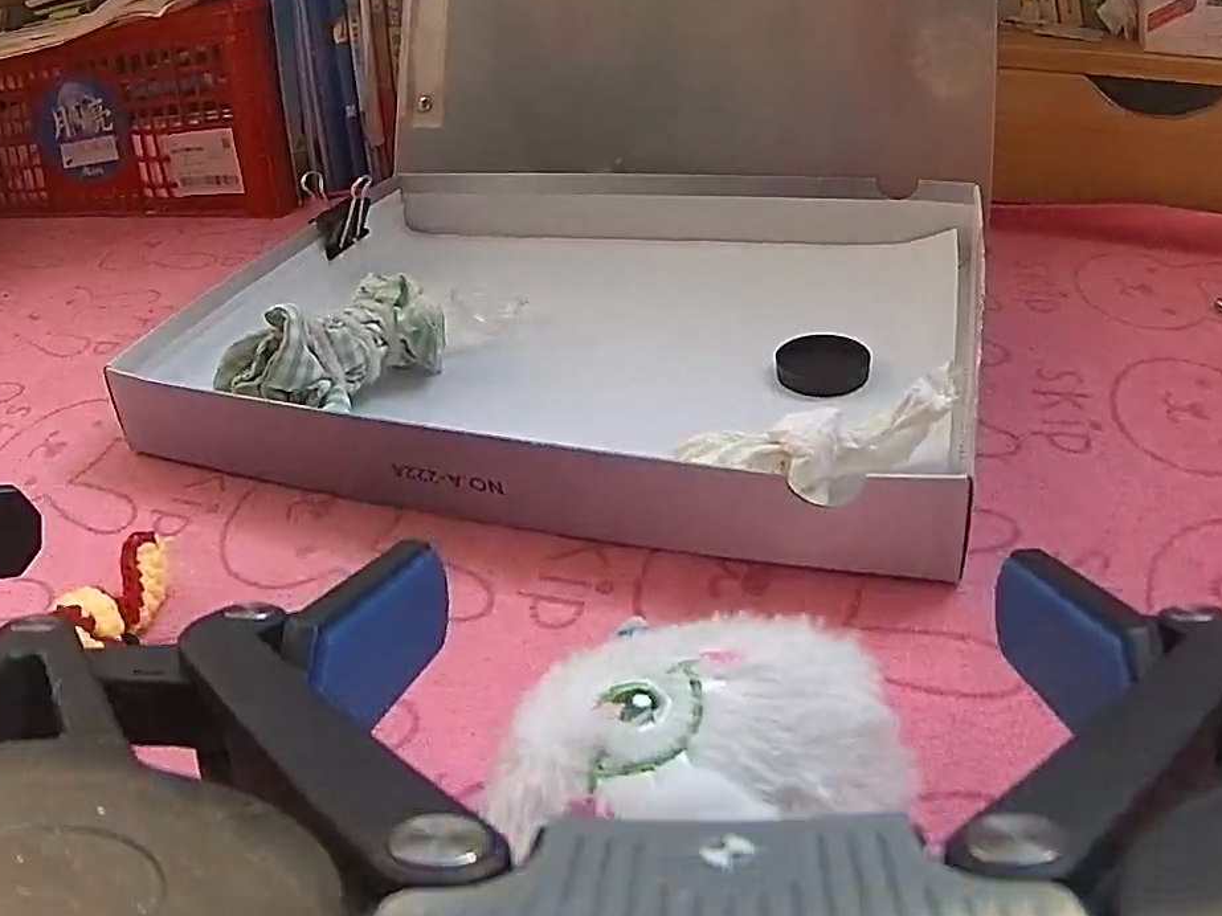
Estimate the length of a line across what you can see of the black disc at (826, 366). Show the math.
True size ≈ 3.4 cm
Opposite edges: (773, 366), (870, 366)
Apparent size = 870 − 773 = 97 px
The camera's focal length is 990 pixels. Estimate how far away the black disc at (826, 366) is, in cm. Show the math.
Depth = focal length × true size / apparent size = 990 × 3.4 / 97 = 34.7 cm
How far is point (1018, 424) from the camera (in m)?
0.326
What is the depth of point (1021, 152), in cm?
47.4
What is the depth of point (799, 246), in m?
0.455
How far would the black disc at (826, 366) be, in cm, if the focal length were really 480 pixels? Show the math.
Depth = focal length × true size / apparent size = 480 × 3.4 / 97 = 16.8 cm
